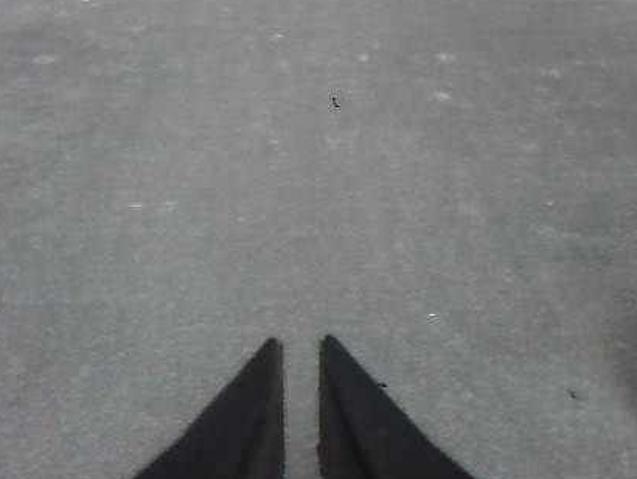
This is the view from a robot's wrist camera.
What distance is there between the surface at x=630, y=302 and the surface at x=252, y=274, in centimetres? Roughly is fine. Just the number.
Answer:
17
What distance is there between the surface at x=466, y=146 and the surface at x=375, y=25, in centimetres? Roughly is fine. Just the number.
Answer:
21
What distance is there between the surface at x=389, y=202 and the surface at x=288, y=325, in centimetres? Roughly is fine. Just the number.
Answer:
11
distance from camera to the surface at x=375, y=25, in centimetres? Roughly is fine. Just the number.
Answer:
59
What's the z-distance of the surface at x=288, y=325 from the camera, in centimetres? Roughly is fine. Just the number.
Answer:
30
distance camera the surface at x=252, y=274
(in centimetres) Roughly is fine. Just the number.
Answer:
32
